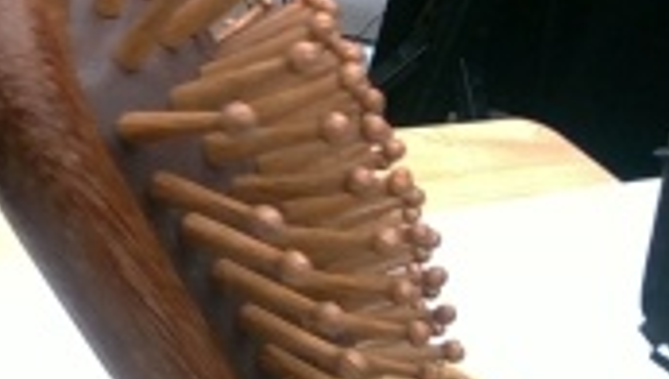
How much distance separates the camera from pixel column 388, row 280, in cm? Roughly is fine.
Estimated at 10 cm.
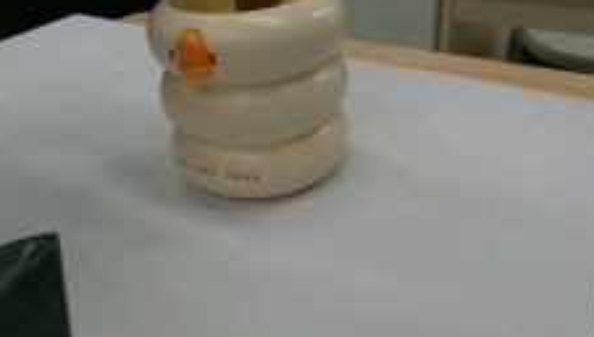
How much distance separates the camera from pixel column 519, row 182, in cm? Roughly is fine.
Estimated at 31 cm.
